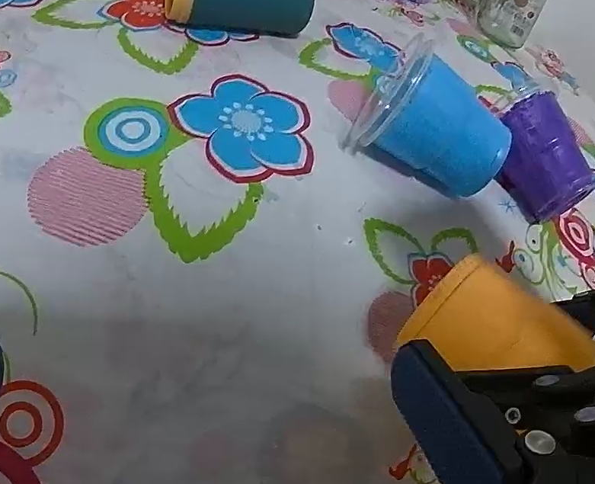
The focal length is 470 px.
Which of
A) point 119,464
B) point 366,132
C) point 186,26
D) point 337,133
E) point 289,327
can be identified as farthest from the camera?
point 186,26

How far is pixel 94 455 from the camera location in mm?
137

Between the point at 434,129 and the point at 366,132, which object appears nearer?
the point at 434,129

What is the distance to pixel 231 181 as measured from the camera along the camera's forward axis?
234 mm

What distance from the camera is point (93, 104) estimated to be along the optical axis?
236 millimetres

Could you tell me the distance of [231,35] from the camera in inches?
12.89

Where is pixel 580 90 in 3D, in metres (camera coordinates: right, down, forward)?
(0.418, -0.197, 0.559)

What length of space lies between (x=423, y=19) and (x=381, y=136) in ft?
1.04

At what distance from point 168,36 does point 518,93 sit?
36.3cm

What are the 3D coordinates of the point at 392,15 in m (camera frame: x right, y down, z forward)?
(0.114, -0.239, 0.462)

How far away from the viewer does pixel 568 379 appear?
0.358 ft

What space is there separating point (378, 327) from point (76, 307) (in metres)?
0.13

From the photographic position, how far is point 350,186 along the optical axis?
0.855 ft

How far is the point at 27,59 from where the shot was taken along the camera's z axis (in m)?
0.24

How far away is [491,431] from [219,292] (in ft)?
0.44

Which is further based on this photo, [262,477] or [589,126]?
[589,126]

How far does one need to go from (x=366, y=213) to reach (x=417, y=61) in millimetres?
89

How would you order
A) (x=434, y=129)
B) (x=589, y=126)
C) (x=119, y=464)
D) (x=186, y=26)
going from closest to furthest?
(x=119, y=464) < (x=434, y=129) < (x=186, y=26) < (x=589, y=126)

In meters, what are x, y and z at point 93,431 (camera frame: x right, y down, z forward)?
(-0.067, 0.067, 0.142)

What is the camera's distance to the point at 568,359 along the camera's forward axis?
14.3cm

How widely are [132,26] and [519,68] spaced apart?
0.45 m

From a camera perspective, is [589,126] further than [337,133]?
Yes

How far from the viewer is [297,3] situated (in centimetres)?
32.2
